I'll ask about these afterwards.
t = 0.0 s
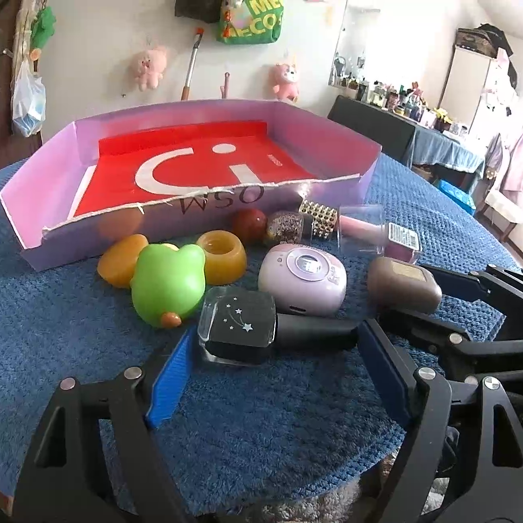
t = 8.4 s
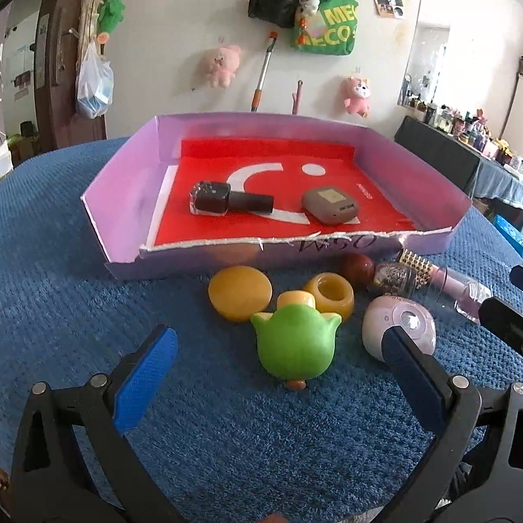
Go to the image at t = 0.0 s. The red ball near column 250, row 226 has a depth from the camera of 167 millimetres.
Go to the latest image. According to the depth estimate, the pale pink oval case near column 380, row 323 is 134 millimetres from the camera.
